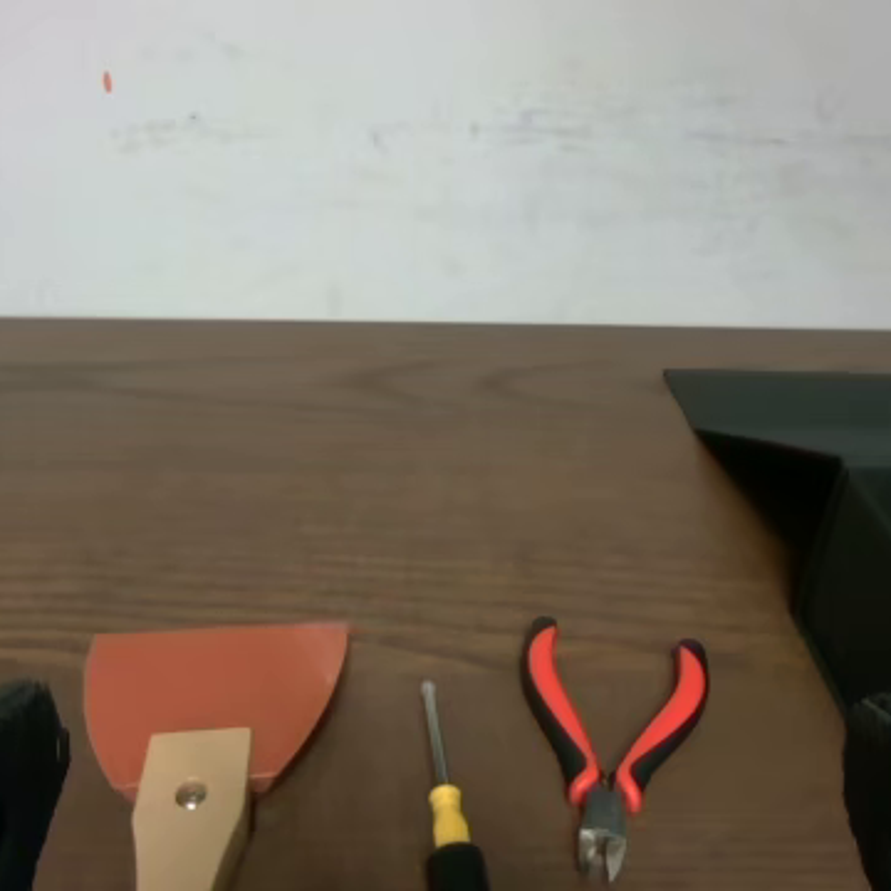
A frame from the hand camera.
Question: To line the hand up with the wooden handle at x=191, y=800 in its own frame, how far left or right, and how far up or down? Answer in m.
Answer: 0.086m left, then 0.143m down

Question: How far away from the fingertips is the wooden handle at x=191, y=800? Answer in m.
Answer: 0.200m

